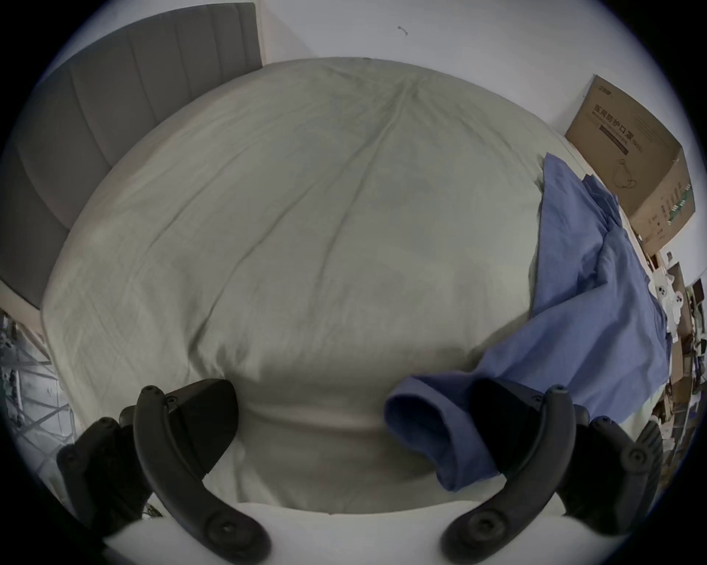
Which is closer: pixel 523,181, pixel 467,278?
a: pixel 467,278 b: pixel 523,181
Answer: a
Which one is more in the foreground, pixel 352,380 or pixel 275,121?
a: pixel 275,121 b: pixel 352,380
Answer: b
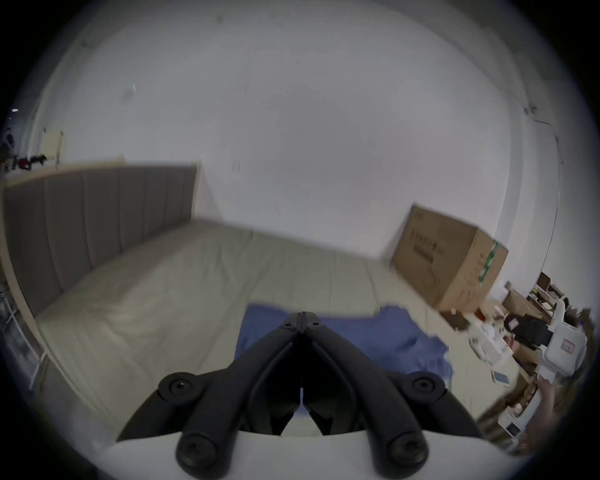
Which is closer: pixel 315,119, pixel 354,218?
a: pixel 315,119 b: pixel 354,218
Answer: a
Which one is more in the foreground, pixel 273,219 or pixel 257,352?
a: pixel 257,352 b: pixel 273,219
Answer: a
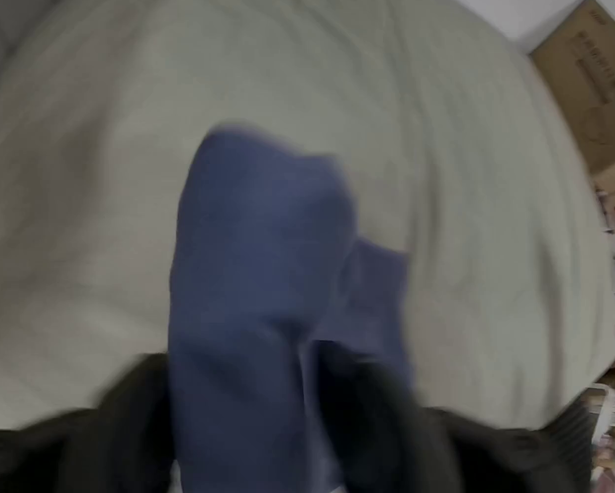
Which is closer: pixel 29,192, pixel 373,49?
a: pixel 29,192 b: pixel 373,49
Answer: a
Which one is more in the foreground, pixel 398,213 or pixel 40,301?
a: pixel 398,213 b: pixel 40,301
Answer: b
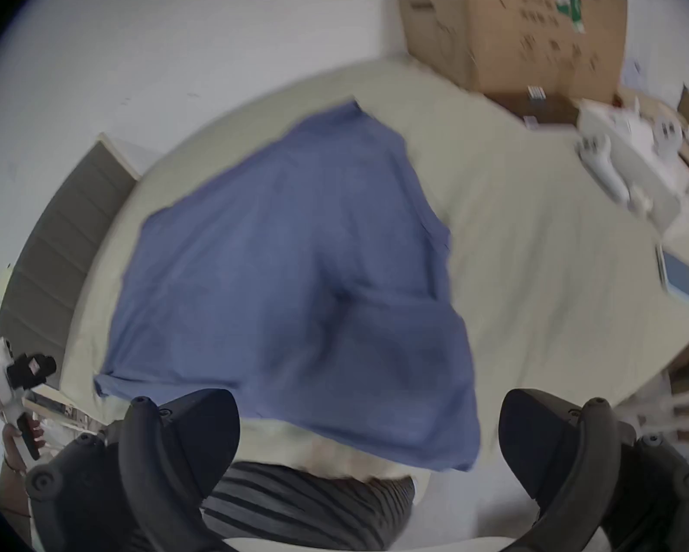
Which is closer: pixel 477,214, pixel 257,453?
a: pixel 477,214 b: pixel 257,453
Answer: b
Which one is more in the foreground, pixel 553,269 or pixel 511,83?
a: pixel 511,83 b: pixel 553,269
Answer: b
